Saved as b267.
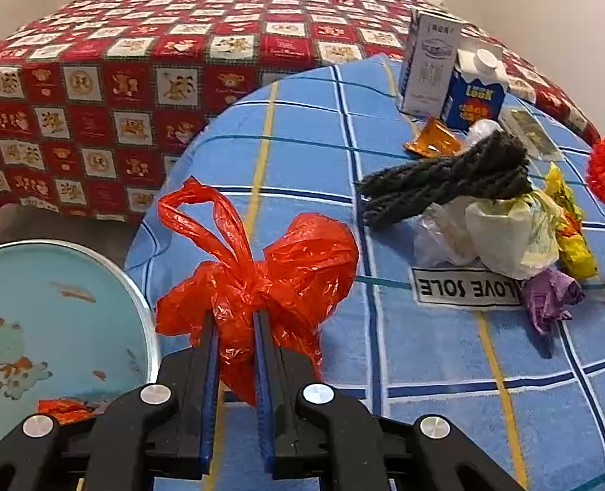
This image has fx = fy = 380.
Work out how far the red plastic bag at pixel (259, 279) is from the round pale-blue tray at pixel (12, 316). 281 mm.
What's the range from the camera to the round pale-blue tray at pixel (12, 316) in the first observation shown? 263 mm.
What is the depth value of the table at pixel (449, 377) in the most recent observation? 192 mm.
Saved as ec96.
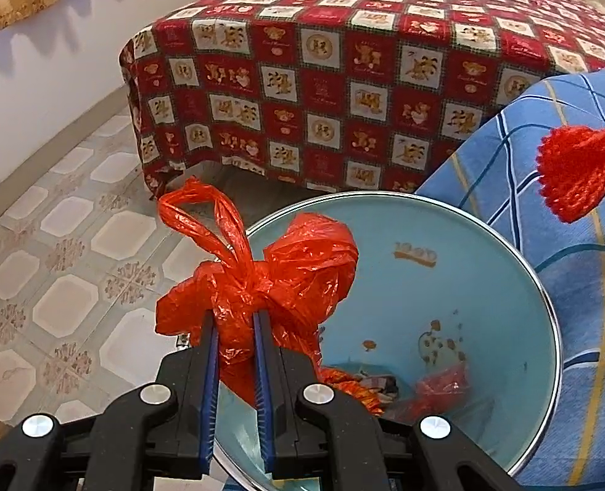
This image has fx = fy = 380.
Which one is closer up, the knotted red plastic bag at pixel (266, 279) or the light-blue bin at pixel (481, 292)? The knotted red plastic bag.
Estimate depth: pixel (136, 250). 1065 mm.
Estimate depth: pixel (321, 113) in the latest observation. 792 mm.
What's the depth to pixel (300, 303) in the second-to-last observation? 133 mm.
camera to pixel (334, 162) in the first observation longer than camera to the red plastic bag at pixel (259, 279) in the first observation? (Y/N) Y.
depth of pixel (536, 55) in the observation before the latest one 1771 mm.
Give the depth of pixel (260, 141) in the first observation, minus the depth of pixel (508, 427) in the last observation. 143 mm.
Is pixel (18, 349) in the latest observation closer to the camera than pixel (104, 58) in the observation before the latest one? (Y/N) N.
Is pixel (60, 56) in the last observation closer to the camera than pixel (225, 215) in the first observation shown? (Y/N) N.
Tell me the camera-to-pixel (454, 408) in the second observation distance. 286 mm.
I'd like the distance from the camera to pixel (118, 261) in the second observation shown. 1033 mm.
